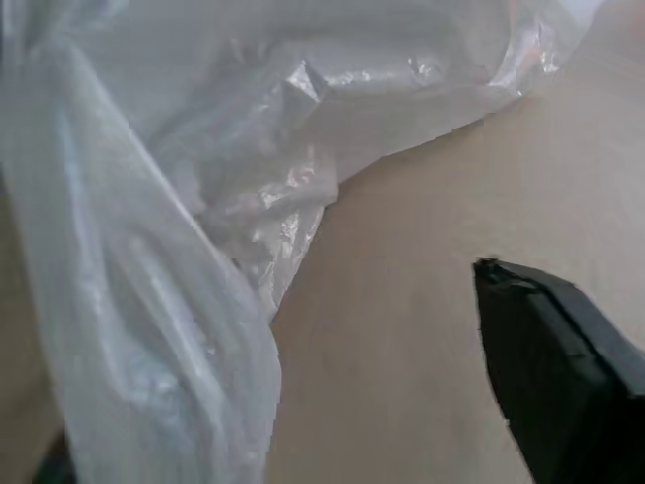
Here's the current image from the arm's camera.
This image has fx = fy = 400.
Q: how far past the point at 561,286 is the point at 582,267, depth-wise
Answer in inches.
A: ~3.6 in
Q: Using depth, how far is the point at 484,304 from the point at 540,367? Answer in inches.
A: ~0.9 in
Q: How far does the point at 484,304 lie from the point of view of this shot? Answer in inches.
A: ~3.4 in
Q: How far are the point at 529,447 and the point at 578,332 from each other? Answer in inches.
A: ~0.9 in
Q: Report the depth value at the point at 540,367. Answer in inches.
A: ~2.6 in
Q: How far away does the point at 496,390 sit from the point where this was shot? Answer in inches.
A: ~3.2 in
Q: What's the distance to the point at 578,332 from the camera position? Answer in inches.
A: ~2.5 in
